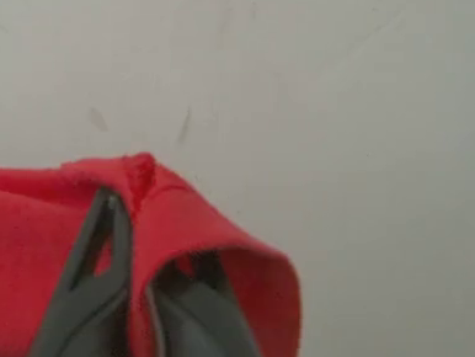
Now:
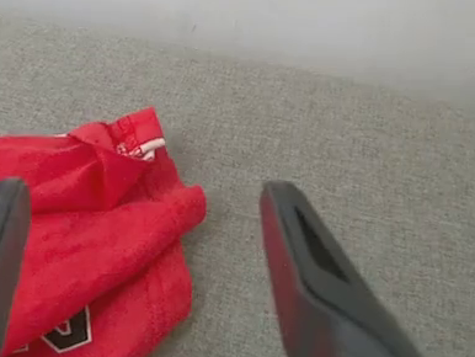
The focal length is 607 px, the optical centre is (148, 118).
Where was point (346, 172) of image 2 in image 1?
out of view
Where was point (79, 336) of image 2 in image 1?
out of view
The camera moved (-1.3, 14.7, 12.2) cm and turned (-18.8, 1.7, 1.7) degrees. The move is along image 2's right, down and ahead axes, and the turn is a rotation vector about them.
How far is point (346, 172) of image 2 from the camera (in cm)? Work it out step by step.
Same point in image 1: out of view, so can't triangulate
Depth by eye: about 29.1 cm
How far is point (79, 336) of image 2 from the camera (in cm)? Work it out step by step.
Same point in image 1: out of view, so can't triangulate
Depth by eye: about 20.8 cm
